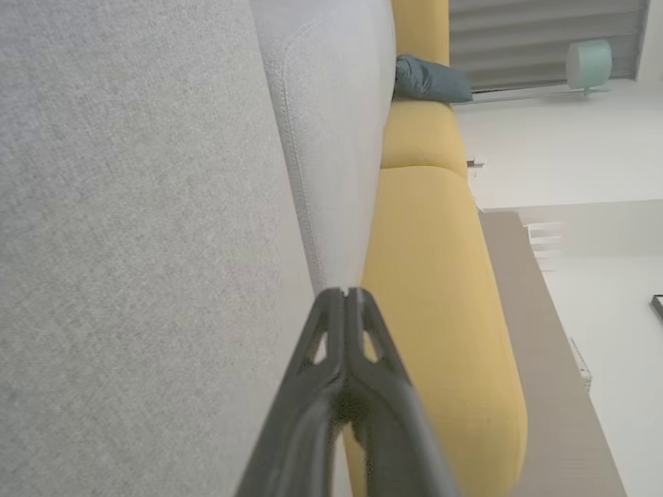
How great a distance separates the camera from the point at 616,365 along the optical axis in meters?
1.525

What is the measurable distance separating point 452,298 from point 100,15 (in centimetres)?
94.4

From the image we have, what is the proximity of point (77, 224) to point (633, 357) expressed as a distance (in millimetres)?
1826

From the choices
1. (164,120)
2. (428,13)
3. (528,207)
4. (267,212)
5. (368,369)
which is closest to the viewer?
(368,369)

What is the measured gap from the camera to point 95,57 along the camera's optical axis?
0.180 metres

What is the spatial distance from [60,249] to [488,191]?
7.203ft

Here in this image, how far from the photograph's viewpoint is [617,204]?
6.320ft

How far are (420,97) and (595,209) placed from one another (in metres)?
1.027

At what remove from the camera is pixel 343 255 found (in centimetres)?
79.1

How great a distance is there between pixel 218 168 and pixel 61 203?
0.396 ft

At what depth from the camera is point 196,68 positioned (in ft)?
0.844

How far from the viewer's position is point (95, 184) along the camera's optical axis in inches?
6.92

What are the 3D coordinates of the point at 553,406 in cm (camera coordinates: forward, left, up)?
(112.7, -55.1, -39.4)

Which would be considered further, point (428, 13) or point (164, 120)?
point (428, 13)

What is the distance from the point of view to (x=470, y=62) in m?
3.541

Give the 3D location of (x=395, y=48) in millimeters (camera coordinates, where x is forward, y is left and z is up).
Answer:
(2549, -347, 1090)

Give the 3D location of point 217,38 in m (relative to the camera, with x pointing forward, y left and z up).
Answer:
(0.288, 0.070, 0.128)

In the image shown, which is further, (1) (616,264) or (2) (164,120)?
(1) (616,264)

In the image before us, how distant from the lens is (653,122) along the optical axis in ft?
8.710

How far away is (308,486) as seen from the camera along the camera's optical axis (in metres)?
0.062

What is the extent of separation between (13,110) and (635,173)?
252.1cm

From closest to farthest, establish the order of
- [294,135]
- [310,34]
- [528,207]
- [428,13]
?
[294,135]
[310,34]
[528,207]
[428,13]

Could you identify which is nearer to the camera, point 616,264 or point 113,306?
point 113,306
